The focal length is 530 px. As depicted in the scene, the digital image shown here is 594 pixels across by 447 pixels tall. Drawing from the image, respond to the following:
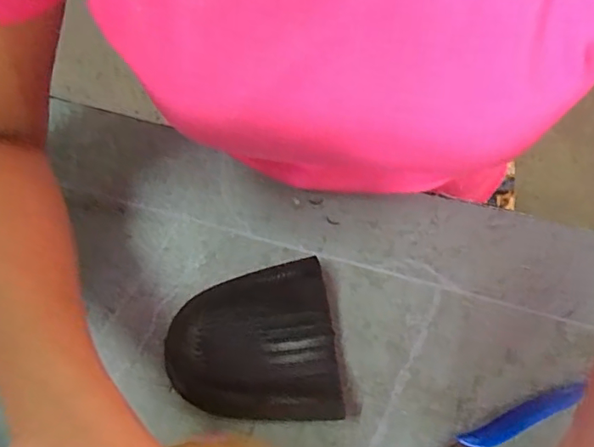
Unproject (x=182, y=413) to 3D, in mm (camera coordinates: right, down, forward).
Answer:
(-74, 123, 347)

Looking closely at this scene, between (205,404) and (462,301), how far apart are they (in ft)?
0.590

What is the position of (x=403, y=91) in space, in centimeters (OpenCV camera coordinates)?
(4.7, -5.8, 23.4)

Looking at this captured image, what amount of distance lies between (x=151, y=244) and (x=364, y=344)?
0.163 metres

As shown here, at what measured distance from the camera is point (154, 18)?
0.233 m

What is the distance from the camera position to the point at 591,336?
34.3 centimetres

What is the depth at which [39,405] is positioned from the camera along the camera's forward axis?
0.218 m

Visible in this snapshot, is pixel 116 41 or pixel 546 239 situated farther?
pixel 546 239

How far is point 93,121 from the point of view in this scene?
0.412 m

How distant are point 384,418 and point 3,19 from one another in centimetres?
30.3

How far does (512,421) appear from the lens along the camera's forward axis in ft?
1.074

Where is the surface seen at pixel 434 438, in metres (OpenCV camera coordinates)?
(0.087, 0.136, 0.333)

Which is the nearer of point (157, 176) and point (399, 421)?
point (399, 421)

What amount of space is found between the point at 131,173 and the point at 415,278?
21.6 centimetres

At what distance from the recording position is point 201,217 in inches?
14.96

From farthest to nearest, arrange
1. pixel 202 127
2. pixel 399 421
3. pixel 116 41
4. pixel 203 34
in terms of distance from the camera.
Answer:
1. pixel 399 421
2. pixel 202 127
3. pixel 116 41
4. pixel 203 34

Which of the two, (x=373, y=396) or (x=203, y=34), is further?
(x=373, y=396)

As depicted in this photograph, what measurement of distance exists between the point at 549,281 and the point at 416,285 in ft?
0.303

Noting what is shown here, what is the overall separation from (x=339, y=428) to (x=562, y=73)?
24.2cm

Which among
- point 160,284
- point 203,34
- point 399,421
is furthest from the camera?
point 160,284

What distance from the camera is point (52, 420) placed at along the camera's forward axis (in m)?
0.214

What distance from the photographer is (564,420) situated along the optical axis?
334 millimetres

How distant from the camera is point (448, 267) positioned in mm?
362
